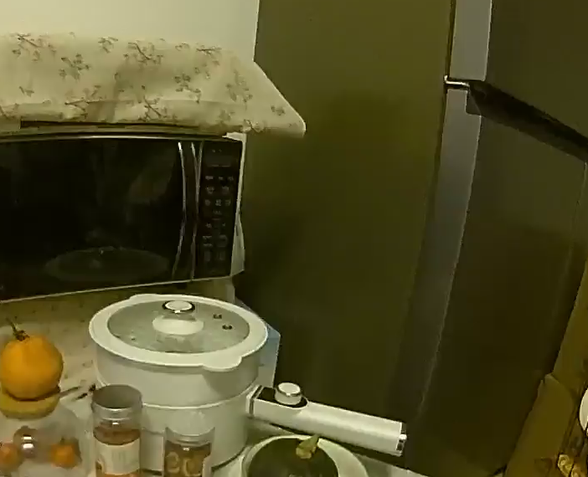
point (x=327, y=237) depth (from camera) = 113.5 cm
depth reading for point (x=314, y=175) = 117.3 cm
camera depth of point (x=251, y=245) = 138.0 cm
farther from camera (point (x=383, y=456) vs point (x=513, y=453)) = point (x=513, y=453)
